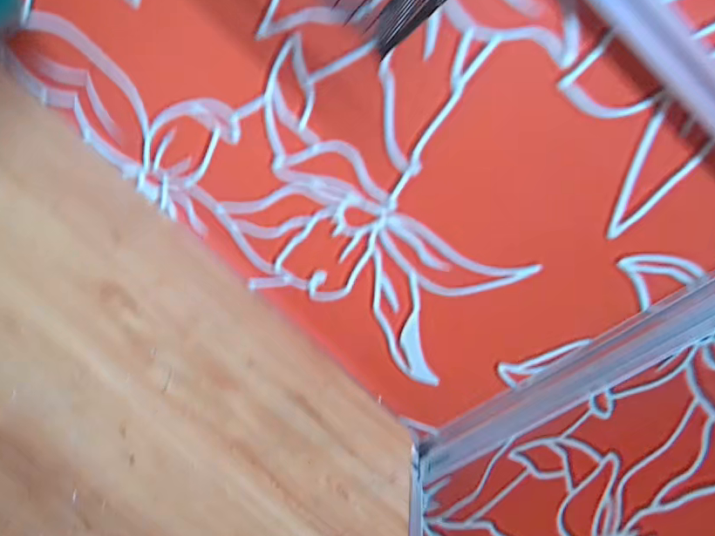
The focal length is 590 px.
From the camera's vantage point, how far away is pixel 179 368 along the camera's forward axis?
0.489m

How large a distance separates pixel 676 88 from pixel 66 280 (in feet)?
1.642

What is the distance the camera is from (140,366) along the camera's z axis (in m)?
0.457

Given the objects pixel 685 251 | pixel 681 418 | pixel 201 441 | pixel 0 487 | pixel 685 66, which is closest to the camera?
pixel 0 487

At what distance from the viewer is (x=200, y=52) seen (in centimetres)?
57.8

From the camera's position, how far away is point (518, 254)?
651mm

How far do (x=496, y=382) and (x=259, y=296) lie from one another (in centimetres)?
28.1

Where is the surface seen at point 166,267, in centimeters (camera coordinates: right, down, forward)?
(-19.0, -0.2, 56.0)

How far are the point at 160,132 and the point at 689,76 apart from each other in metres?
0.451

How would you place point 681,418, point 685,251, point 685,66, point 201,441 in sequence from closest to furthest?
point 201,441
point 685,66
point 681,418
point 685,251

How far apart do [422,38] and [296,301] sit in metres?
0.281

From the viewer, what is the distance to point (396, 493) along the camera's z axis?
2.051 ft

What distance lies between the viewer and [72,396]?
1.269 feet

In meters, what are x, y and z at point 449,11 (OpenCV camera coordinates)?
(0.066, -0.197, 0.556)

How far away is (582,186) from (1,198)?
0.517 meters

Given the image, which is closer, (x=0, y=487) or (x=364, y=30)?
(x=0, y=487)

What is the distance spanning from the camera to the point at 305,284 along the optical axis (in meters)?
0.681

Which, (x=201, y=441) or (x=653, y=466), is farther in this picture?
(x=653, y=466)

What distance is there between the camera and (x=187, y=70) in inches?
23.00

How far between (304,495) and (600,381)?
331mm

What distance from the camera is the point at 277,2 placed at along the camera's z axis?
21.95 inches

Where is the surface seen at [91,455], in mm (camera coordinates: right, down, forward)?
(-185, 122, 370)

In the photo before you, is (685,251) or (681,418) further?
(685,251)
